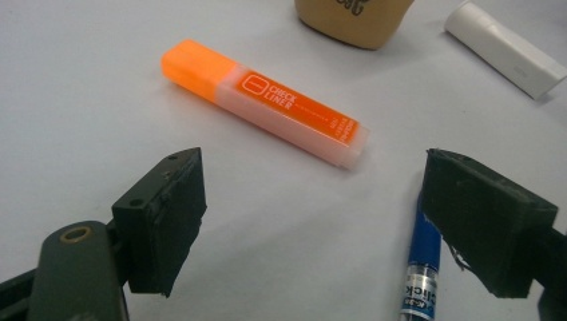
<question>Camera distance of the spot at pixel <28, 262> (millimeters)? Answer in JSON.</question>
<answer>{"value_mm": 105}</answer>
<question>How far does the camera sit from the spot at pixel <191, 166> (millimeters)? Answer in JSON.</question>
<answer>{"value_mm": 86}</answer>
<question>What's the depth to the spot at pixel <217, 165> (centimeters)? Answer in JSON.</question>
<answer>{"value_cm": 14.0}</answer>
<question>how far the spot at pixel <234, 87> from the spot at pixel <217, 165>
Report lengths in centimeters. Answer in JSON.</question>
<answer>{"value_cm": 4.1}</answer>
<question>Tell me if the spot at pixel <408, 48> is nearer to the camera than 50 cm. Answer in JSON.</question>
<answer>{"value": true}</answer>
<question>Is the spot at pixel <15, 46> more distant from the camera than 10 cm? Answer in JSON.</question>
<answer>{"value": true}</answer>
